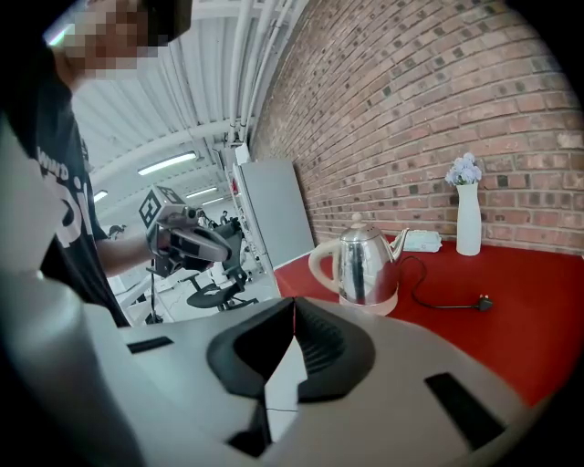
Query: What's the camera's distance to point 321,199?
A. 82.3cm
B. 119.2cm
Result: B. 119.2cm
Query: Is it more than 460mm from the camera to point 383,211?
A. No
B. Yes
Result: B. Yes
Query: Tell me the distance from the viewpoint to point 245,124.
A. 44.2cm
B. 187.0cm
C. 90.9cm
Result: B. 187.0cm
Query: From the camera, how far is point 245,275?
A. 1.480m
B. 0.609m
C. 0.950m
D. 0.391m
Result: A. 1.480m
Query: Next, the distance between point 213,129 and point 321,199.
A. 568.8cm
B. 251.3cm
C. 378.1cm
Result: B. 251.3cm
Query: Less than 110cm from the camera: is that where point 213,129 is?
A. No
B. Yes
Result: A. No
